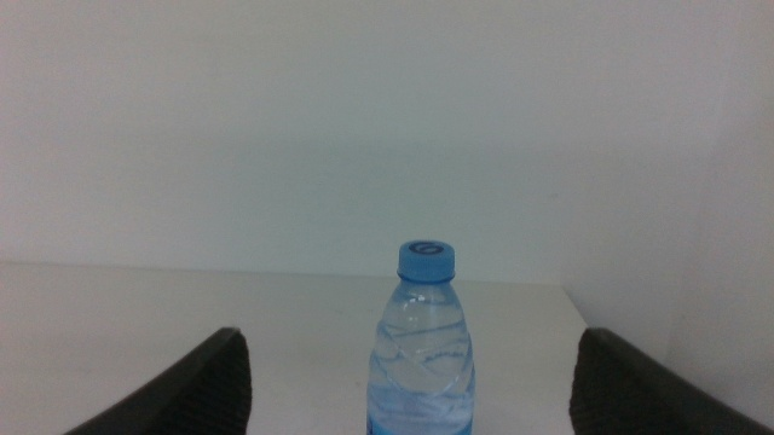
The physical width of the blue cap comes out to 3.0 cm.
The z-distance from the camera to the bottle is 29.7 cm.
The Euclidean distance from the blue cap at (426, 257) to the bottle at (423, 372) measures 6.2 cm.
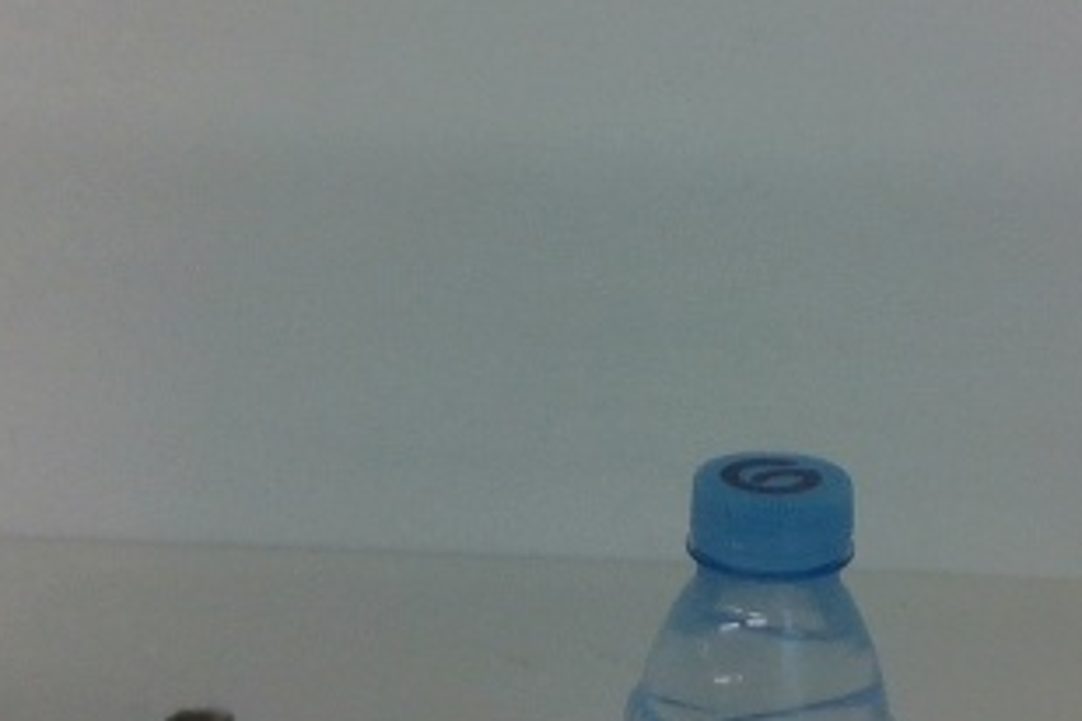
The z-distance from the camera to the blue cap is 29.9 cm.
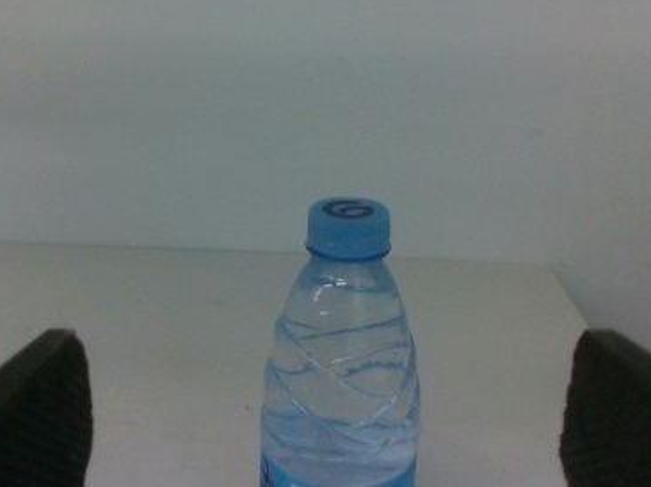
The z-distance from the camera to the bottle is 29.8 cm.
